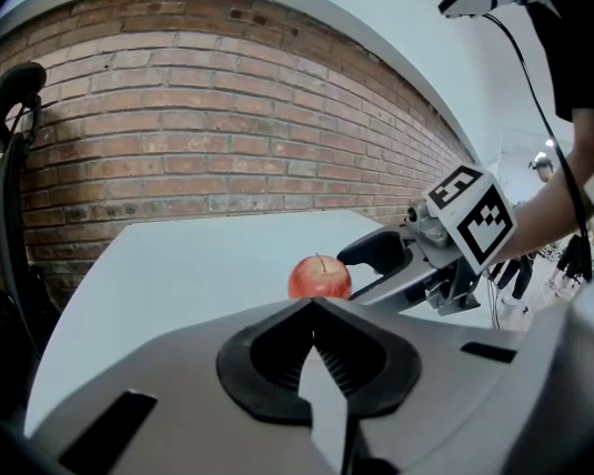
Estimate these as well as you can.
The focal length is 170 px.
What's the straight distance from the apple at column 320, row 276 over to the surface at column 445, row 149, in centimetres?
166.5 cm
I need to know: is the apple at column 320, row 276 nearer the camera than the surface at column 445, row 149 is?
Yes
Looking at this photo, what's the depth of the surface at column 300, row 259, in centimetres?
35.4 cm
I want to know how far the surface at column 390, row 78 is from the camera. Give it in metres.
0.512 m
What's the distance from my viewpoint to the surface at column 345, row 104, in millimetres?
506 mm
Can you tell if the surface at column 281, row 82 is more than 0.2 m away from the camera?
Yes
